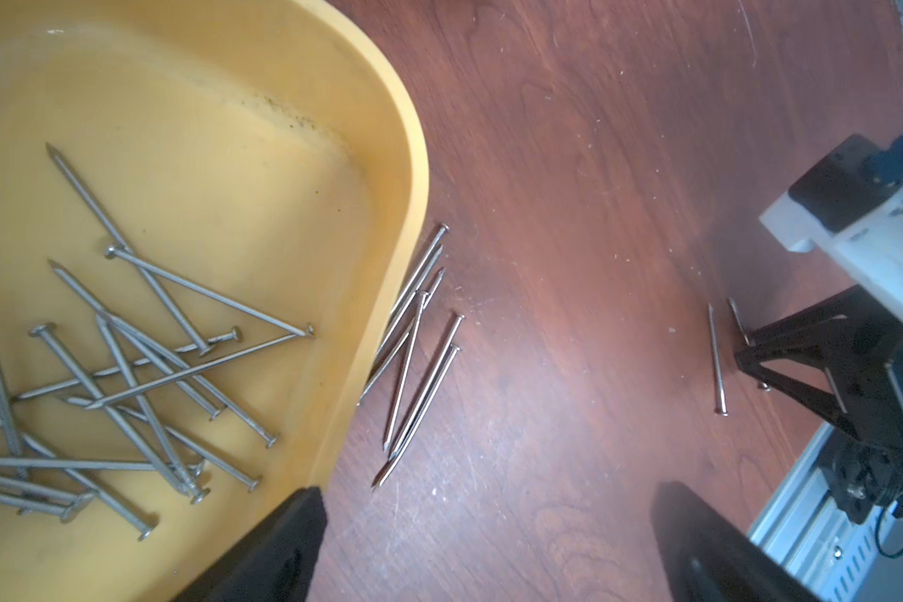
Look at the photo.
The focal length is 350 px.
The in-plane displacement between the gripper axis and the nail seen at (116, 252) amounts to fourteen centimetres left and four centimetres up.
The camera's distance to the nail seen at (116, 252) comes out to fourteen centimetres.
